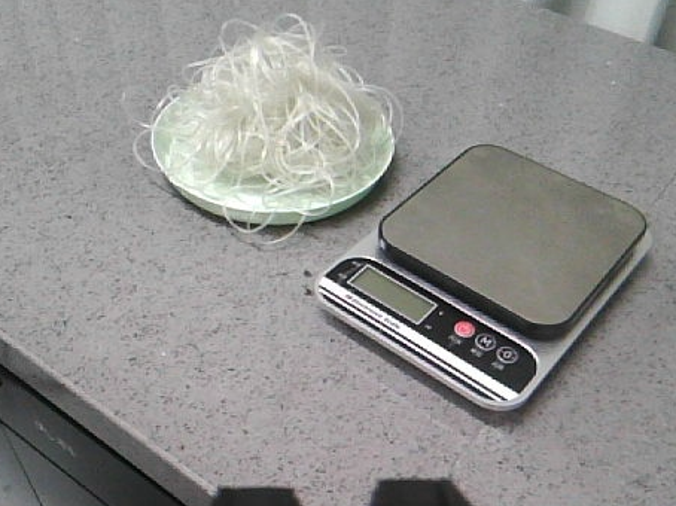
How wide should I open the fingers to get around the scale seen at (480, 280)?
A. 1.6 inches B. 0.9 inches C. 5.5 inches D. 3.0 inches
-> C
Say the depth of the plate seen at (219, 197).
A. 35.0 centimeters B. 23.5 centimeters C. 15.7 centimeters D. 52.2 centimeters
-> D
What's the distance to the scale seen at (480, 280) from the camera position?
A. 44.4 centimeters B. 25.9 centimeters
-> A
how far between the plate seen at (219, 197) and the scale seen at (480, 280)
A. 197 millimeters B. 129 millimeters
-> A
